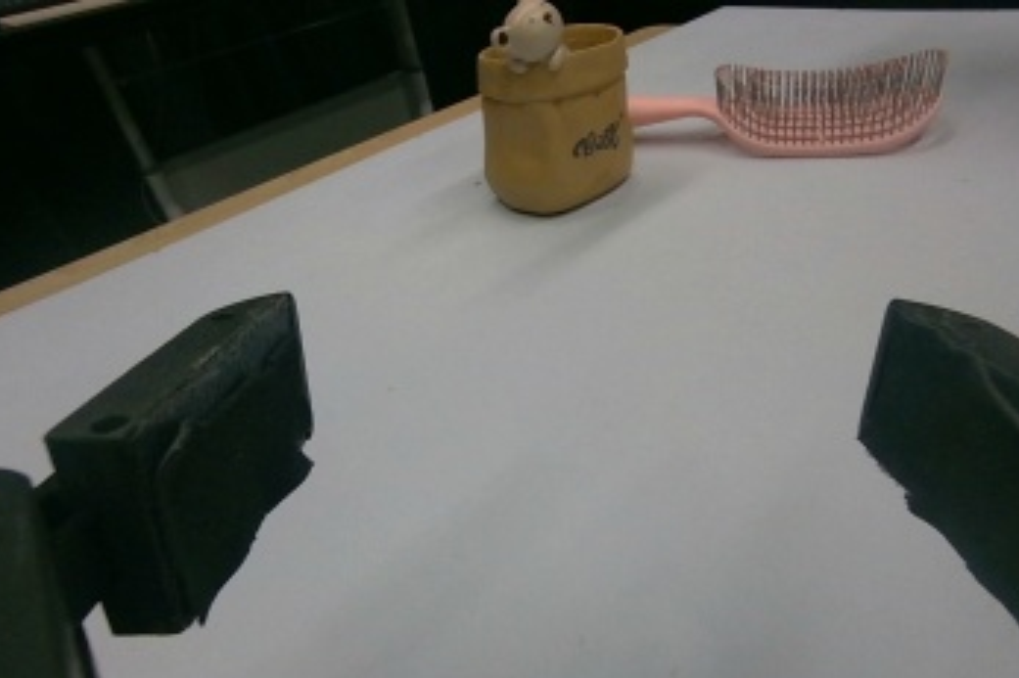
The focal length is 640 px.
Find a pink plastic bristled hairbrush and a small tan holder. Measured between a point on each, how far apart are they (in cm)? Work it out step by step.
Pink plastic bristled hairbrush: at (853, 110), depth ≈ 35.7 cm
Small tan holder: at (556, 110), depth ≈ 31.1 cm
Gap across the image ≈ 16.9 cm
Depth gap = 35.7 − 31.1 = 4.6 cm
Total distance = √(gap across the image² + depth gap²) = √(16.9² + 4.6²) = 17.5 cm
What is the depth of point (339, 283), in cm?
32.2
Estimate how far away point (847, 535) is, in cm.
16.8
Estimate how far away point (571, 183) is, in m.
0.331
